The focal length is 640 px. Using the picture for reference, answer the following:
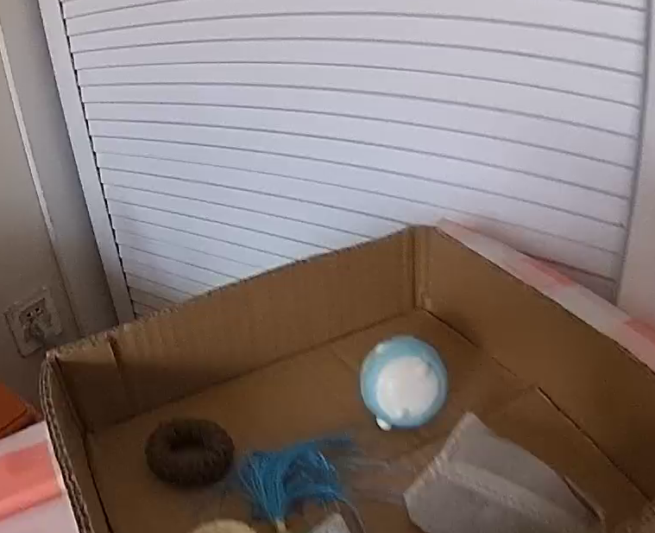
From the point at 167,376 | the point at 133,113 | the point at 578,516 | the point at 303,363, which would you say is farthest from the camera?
the point at 133,113

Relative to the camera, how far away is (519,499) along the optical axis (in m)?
0.266

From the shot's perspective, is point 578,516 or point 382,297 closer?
point 578,516

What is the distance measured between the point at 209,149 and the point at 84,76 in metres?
0.243

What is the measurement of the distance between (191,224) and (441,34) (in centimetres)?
43.8

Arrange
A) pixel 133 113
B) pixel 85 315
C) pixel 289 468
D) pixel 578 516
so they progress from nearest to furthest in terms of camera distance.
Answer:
pixel 578 516, pixel 289 468, pixel 133 113, pixel 85 315

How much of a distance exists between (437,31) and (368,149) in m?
0.143

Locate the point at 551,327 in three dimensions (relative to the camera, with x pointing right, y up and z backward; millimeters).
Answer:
(121, -29, -332)

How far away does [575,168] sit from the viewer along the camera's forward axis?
0.492m

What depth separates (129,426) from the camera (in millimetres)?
354

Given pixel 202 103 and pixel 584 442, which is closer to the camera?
pixel 584 442

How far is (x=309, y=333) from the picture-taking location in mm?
407

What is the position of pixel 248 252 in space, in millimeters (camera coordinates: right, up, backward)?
(-96, 18, -782)

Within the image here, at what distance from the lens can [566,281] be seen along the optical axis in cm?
49.3

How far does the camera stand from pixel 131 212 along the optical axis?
895 millimetres

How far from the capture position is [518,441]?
32.1 centimetres

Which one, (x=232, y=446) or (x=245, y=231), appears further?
(x=245, y=231)

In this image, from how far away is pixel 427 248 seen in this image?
0.422 metres

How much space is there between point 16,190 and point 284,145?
0.449 m

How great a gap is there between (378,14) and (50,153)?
56.6 cm

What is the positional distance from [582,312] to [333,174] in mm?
298

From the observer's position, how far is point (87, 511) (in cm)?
22.9

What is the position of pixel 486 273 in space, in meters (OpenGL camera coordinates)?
(0.093, -0.002, -0.373)
